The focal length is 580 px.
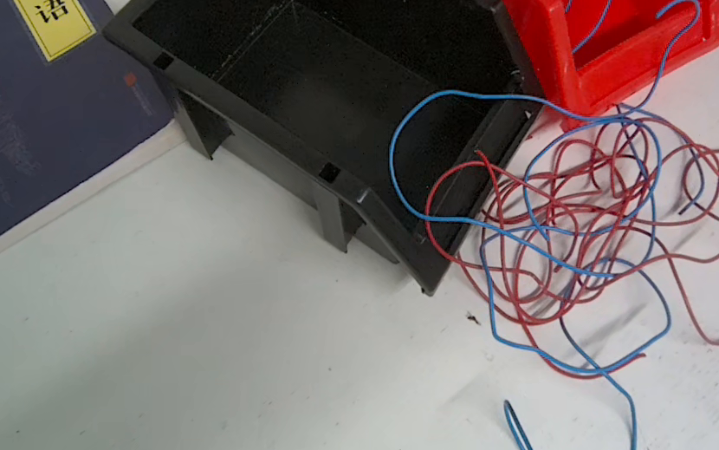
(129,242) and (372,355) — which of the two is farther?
(129,242)

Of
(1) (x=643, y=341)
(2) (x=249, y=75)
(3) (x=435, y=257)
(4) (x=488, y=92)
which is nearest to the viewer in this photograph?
(3) (x=435, y=257)

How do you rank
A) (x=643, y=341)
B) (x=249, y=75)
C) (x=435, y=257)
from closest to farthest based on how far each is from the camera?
(x=435, y=257) < (x=643, y=341) < (x=249, y=75)

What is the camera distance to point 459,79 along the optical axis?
0.319 metres

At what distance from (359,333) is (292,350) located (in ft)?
0.109

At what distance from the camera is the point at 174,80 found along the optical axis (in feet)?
0.839

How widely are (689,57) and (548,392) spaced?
192 mm

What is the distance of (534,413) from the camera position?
0.278 metres

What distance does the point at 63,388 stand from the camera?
292mm

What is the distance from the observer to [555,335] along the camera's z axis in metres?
0.290

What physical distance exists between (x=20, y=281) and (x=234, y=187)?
0.109 m

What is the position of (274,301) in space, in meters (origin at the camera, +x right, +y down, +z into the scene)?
(-0.040, 0.034, 0.302)

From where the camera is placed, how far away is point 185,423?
284 mm

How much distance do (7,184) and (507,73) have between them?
0.858ft

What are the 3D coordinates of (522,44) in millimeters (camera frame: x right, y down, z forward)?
(83, -85, 279)

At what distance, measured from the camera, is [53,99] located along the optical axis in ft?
1.094

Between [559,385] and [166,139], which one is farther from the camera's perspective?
[166,139]

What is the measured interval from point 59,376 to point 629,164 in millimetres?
309

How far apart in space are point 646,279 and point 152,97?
28.0 cm

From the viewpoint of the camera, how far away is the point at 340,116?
33.2 cm

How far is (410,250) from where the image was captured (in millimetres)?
253

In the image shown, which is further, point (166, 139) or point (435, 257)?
point (166, 139)

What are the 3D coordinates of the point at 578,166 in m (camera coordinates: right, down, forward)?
(0.126, -0.032, 0.320)
